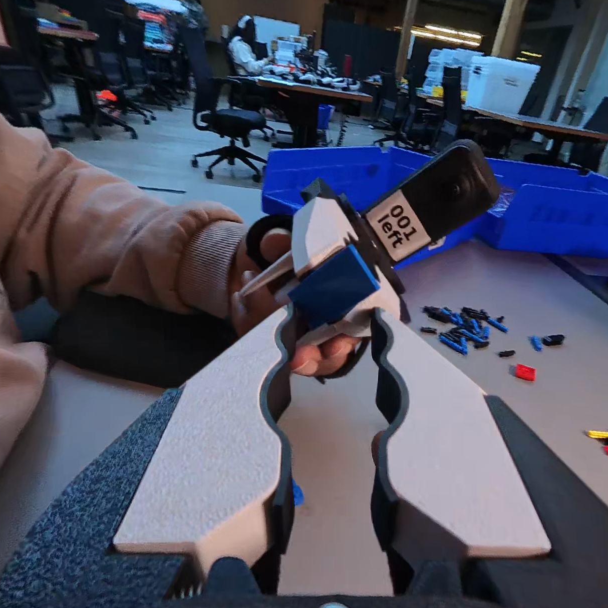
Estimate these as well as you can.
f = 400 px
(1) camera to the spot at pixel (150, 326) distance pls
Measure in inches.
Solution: 12.7
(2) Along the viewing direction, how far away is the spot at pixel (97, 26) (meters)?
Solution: 4.359
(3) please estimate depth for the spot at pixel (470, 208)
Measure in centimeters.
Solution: 24.9
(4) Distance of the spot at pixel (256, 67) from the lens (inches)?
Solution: 179.7
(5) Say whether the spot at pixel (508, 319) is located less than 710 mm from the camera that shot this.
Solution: Yep.
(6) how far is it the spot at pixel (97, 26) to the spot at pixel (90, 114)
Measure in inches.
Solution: 30.9
